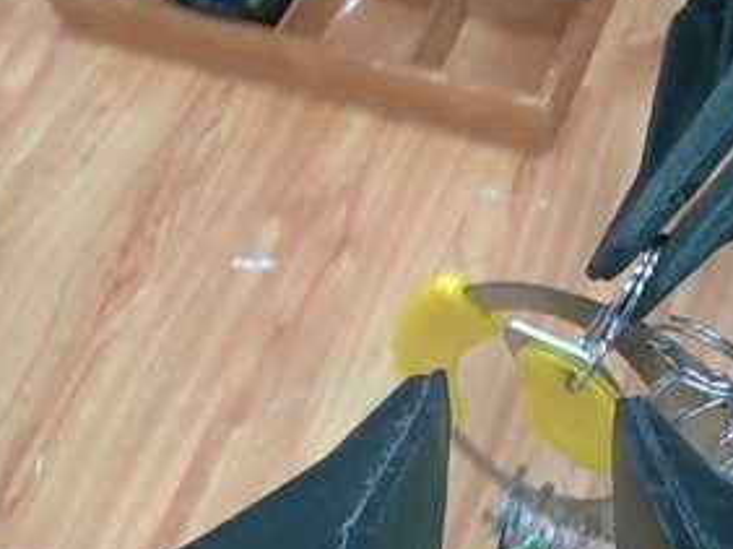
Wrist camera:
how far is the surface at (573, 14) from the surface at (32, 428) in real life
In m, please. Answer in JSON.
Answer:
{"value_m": 0.393}
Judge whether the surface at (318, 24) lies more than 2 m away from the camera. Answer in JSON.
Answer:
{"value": false}
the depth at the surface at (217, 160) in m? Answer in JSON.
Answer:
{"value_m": 0.652}
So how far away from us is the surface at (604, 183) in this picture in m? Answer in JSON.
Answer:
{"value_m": 0.590}
